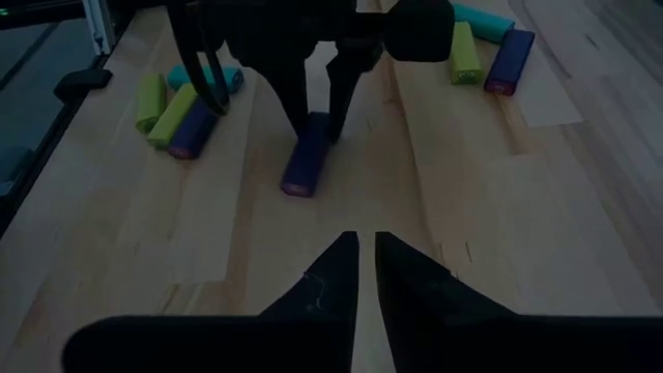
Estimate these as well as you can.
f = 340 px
how much to move the arm left or right and up or down so it lines up with the green block at (152, 83)
[m] Answer in JSON. Positive means left and up.
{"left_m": 0.195, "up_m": 0.037}
Along the gripper's pointing direction, would the green block at (152, 83) lie beyond a 0.1m advance? Answer in JSON.
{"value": true}
